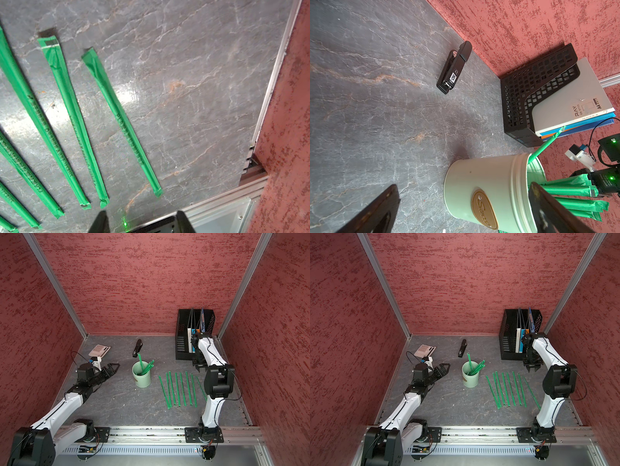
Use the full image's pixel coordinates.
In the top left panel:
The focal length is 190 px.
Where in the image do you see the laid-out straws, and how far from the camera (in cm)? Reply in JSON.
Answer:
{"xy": [124, 124], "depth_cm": 22.4}

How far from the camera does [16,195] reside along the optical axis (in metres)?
0.225

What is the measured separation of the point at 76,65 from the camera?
171 mm

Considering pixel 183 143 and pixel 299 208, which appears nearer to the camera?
pixel 183 143

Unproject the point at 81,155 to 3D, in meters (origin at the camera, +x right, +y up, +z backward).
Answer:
(-0.091, -0.044, -0.227)

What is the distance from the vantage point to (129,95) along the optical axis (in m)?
0.207

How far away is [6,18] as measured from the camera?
0.136 meters

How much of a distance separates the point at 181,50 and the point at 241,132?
18.2 cm

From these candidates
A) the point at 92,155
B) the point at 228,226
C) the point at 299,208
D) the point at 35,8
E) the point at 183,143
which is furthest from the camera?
the point at 228,226

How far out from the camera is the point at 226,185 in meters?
0.392

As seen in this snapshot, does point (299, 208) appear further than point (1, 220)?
Yes

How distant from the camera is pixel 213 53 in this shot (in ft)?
0.707

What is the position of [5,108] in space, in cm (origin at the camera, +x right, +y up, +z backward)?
(-13.9, 0.7, -16.8)

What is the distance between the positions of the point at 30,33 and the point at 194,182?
1.030ft

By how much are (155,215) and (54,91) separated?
0.947 ft

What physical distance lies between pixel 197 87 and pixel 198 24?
0.221ft

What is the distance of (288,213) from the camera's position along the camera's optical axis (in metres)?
0.403

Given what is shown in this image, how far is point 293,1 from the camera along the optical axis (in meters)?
0.217
